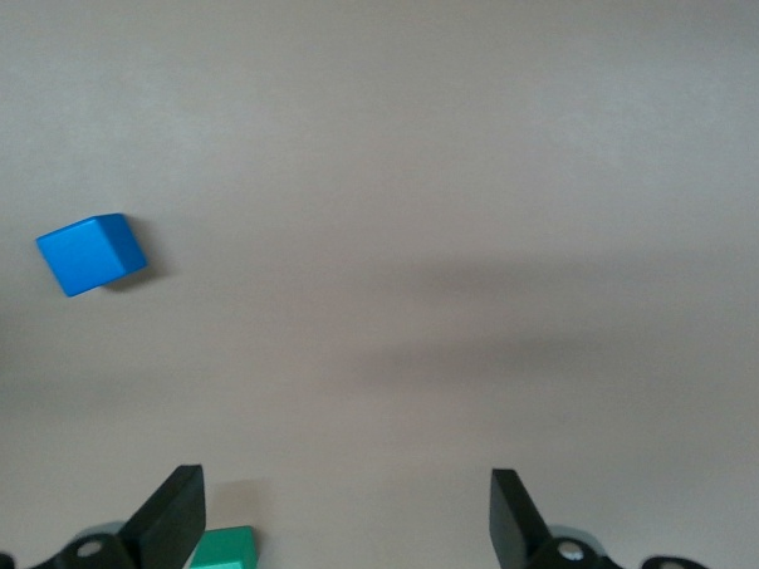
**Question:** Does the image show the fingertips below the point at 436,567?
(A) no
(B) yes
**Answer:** (A) no

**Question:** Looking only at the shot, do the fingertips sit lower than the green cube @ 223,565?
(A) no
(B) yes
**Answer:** (A) no

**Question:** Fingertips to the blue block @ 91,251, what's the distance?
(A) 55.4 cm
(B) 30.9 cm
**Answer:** (B) 30.9 cm

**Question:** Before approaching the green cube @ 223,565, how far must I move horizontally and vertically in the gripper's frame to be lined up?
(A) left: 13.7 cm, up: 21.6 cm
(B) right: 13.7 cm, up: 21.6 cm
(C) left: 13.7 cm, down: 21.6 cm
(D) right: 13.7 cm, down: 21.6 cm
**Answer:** (C) left: 13.7 cm, down: 21.6 cm

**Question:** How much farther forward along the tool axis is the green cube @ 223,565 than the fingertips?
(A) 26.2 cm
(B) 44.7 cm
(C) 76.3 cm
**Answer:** (A) 26.2 cm

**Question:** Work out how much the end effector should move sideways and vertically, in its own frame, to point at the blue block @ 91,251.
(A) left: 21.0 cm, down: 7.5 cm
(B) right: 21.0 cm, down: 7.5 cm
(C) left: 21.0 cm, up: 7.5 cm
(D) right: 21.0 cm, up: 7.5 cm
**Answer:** (C) left: 21.0 cm, up: 7.5 cm

